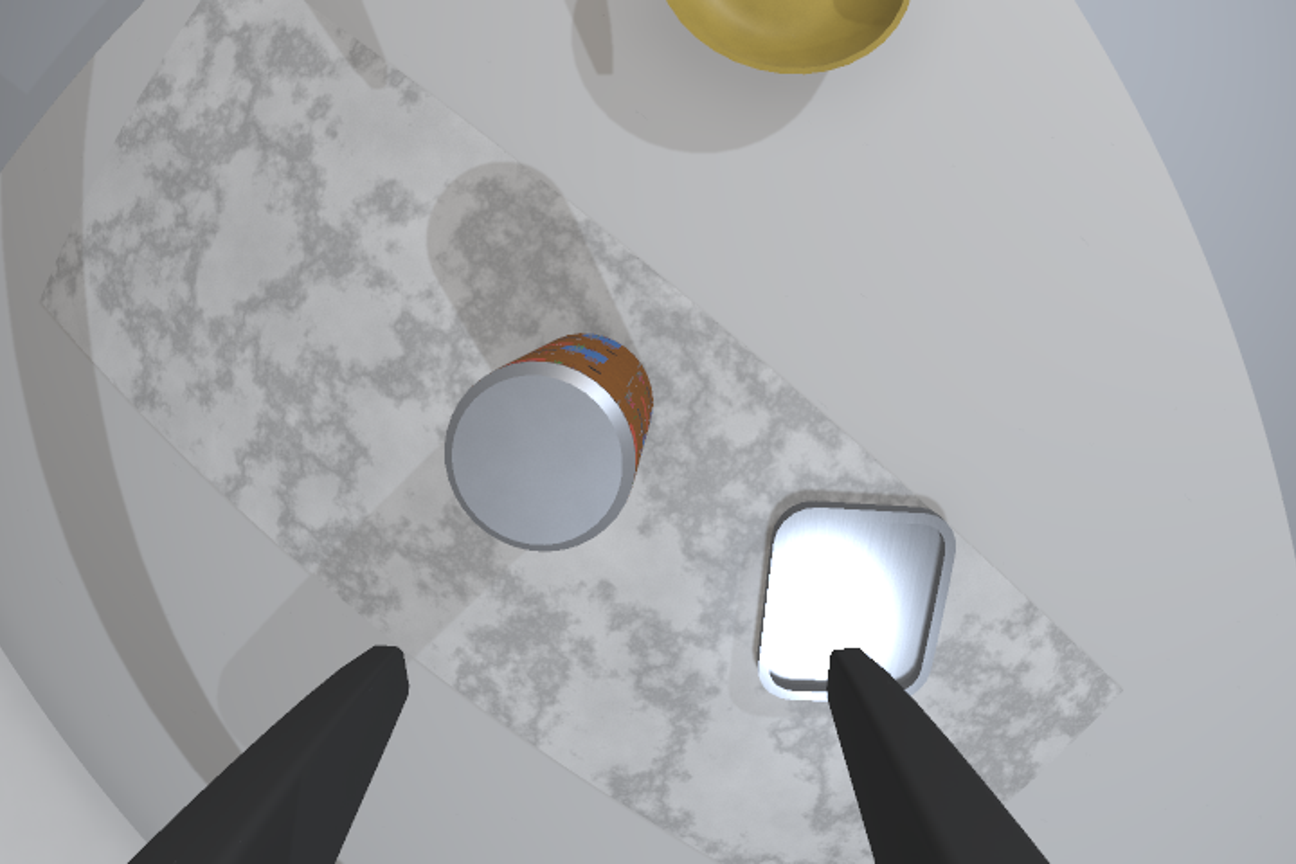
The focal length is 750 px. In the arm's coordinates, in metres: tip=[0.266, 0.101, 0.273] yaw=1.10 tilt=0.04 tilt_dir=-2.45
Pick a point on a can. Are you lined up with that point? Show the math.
Can: pixel (551, 443)
Going straight down, the gripper lands at: (661, 426)
Error right in the picture ≈ -0.031 m
Error up in the picture ≈ 0.019 m (measured in the arm's xy plane; from this camera angle, the point appears below the landing spot)
Picture right, in the arm's axes = (cos(yaw), sin(yaw)) = (cos(1.10), sin(1.10)) = (0.454, 0.891)
Picture up, in the arm's axes = (-sin(yaw), cos(yaw)) = (-0.891, 0.454)
Move = error right * picture right + error up * picture up = -0.031 * (0.454, 0.891) + 0.019 * (-0.891, 0.454) = (-0.031, -0.019) m
Target = tip + move = (0.266, 0.101) + (-0.031, -0.019) = (0.235, 0.082) m
Length of the move = sqrt((-0.031)^2 + (-0.019)^2) = 0.036 m
Lined up (within 0.02 m)? 0.036 >= 0.02, so no
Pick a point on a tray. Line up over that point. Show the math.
Tray: pixel (852, 593)
Going straight down, the gripper lands at: (661, 426)
Error right in the picture ≈ 0.099 m
Error up in the picture ≈ -0.088 m
Picture right, in the arm's axes = (cos(yaw), sin(yaw)) = (cos(1.10), sin(1.10)) = (0.454, 0.891)
Picture up, in the arm's axes = (-sin(yaw), cos(yaw)) = (-0.891, 0.454)
Move = error right * picture right + error up * picture up = 0.099 * (0.454, 0.891) + (-0.088) * (-0.891, 0.454) = (0.123, 0.048) m
Target = tip + move = (0.266, 0.101) + (0.123, 0.048) = (0.389, 0.149) m
Length of the move = sqrt(0.123^2 + 0.048^2) = 0.132 m
Lined up to begin with (within 0.02 m)? 0.132 >= 0.02, so no
